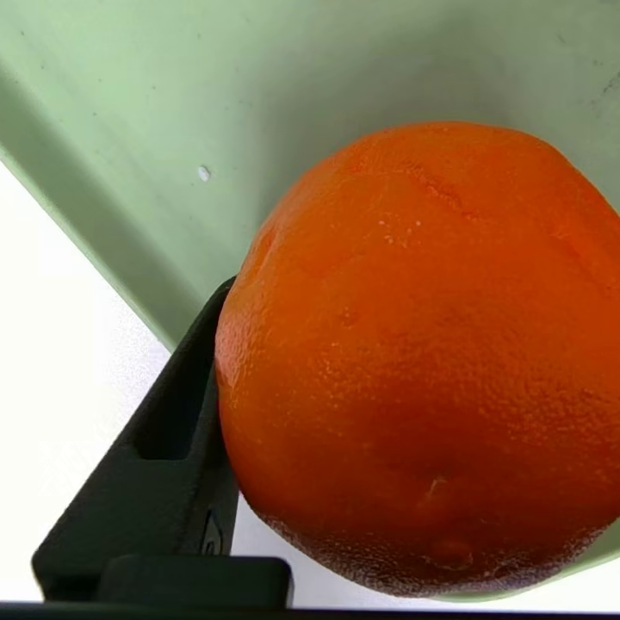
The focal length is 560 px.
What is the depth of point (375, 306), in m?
0.07
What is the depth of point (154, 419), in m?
0.08
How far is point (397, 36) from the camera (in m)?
0.11
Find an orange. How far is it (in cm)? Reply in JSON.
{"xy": [451, 361], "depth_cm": 6.6}
